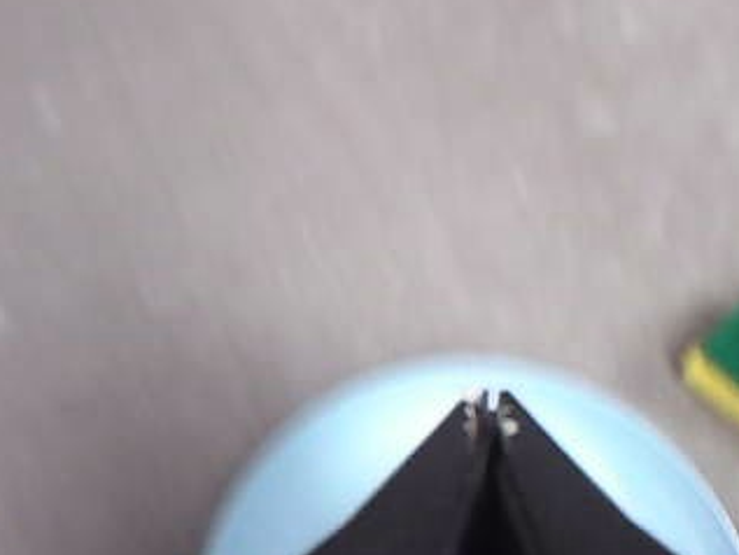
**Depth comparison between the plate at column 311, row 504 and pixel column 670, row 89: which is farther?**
pixel column 670, row 89

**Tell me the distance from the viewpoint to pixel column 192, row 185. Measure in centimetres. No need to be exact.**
54 cm

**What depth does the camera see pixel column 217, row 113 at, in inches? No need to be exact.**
23 in

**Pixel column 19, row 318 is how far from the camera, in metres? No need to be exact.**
0.49 m

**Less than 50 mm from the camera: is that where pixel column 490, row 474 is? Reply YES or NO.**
NO

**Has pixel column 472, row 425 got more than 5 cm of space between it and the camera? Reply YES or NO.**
YES

